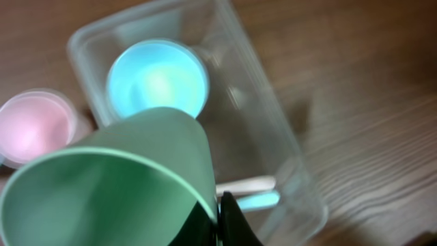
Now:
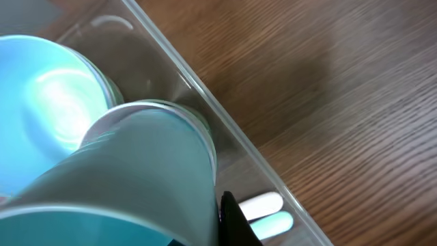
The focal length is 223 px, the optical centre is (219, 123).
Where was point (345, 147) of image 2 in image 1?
[317, 159]
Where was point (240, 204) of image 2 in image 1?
[250, 181]
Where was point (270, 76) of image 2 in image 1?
[282, 106]
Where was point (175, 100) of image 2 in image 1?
[226, 104]
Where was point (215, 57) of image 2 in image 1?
[254, 87]
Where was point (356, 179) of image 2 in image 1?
[321, 181]
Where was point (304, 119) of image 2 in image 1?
[297, 136]
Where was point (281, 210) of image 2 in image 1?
[273, 189]
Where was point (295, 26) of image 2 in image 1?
[299, 84]
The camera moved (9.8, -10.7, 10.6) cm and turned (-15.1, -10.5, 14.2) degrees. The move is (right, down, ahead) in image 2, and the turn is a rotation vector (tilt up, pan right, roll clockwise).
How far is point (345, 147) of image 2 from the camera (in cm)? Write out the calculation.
In image 1: (317, 159)
Lens distortion: small
With the camera's turn undone = (317, 159) rotated by (15.1, 10.5, -14.2) degrees = (371, 67)
Parallax in y = 67 − 147 = -80 px
Pixels from centre = 67 − 123 = -56 px
Depth = (focal length × move down − pixels from centre × move ahead) / parallax = (223 × (-10.7) − (-56) × 10.6) / (-80) = (-2386.1 − (-593.6)) / (-80) = -1792.5 / (-80) = 22.4 cm
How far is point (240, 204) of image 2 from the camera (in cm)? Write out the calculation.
In image 1: (250, 181)
Lens distortion: small
With the camera's turn undone = (250, 181) rotated by (15.1, 10.5, -14.2) degrees = (298, 108)
Parallax in y = 108 − 204 = -96 px
Pixels from centre = 108 − 123 = -15 px
Depth = (focal length × move down − pixels from centre × move ahead) / parallax = (223 × (-10.7) − (-15) × 10.6) / (-96) = (-2386.1 − (-159)) / (-96) = -2227.1 / (-96) = 23.2 cm
